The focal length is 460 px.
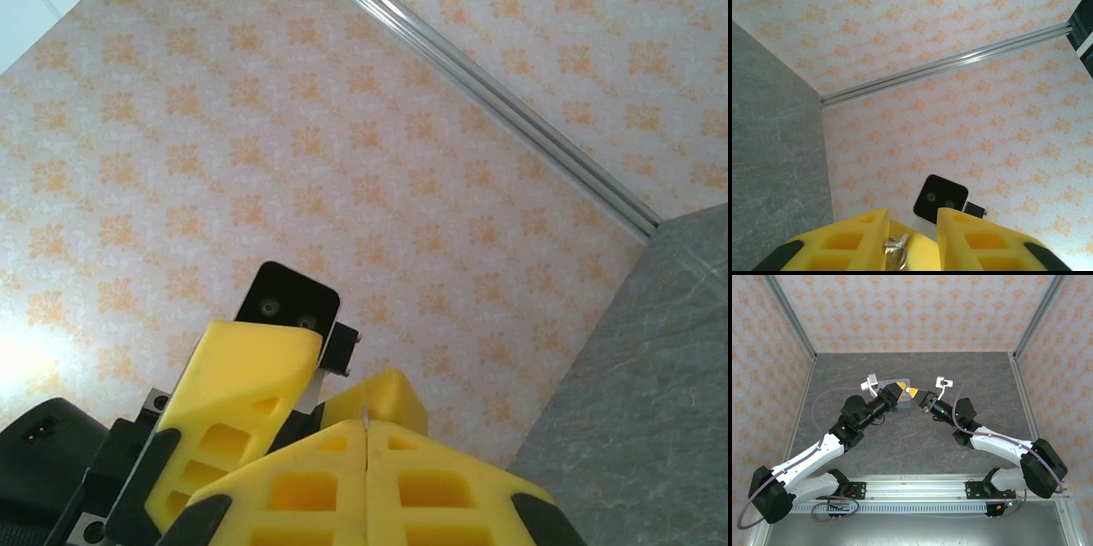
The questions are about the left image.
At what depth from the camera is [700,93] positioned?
0.540m

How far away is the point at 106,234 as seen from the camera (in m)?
0.662

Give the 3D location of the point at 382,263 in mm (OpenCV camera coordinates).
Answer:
(29, -15, 714)

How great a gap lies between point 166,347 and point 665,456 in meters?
0.617

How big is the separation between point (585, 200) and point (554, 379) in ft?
1.011

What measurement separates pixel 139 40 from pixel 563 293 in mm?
785

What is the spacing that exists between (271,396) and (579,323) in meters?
0.745

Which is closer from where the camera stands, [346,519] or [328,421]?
[346,519]

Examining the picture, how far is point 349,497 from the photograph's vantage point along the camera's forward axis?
0.064 meters

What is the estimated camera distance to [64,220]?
2.151 feet

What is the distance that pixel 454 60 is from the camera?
0.750 m

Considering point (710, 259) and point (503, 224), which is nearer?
point (710, 259)

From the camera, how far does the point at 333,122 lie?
73.2 cm

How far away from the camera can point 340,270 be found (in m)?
0.704

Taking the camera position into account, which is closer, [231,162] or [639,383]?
[639,383]

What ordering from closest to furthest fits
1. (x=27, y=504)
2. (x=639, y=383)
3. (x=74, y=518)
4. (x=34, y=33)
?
(x=74, y=518) → (x=27, y=504) → (x=639, y=383) → (x=34, y=33)

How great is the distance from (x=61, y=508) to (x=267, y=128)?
619 mm

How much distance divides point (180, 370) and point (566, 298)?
0.612 meters

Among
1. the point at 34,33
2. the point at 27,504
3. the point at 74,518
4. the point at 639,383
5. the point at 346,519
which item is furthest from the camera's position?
the point at 34,33

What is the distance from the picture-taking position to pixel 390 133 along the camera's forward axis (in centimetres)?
74.3

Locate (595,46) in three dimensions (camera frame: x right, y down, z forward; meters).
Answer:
(0.300, -0.294, 0.582)

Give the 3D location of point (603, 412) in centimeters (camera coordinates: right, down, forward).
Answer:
(28.9, 16.9, 54.5)

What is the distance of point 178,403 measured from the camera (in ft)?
0.345
